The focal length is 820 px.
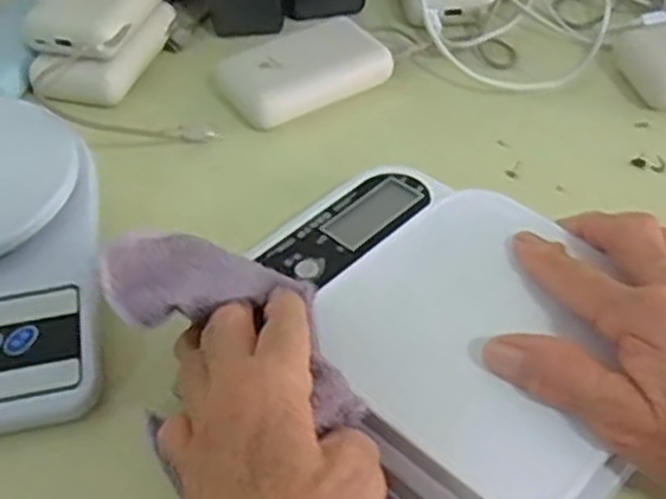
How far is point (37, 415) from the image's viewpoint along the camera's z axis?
35.7cm

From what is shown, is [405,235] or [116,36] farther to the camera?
[116,36]

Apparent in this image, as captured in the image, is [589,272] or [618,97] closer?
[589,272]

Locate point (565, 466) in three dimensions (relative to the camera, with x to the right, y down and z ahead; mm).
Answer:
(86, 80, 305)

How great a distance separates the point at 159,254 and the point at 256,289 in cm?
4.6

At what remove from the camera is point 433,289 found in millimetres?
362

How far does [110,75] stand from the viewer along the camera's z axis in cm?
51.3

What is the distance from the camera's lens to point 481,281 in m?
0.367

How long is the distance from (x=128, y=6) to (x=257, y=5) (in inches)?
3.59

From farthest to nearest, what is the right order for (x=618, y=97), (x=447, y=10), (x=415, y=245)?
(x=447, y=10)
(x=618, y=97)
(x=415, y=245)

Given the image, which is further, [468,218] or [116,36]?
[116,36]

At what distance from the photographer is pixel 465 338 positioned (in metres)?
0.344

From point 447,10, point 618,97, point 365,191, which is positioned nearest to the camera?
point 365,191

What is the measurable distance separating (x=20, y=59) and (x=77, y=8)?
0.053 metres

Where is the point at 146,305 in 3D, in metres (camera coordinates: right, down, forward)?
(-0.074, 0.022, 0.327)

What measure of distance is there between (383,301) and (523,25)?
294 millimetres

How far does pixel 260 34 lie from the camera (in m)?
0.582

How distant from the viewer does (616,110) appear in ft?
1.642

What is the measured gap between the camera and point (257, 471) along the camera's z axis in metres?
0.252

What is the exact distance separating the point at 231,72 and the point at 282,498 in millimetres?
323

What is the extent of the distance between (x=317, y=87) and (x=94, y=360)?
222 mm

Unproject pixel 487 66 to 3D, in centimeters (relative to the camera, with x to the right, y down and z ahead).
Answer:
(10.1, -11.9, 53.7)

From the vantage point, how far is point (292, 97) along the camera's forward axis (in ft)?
1.626
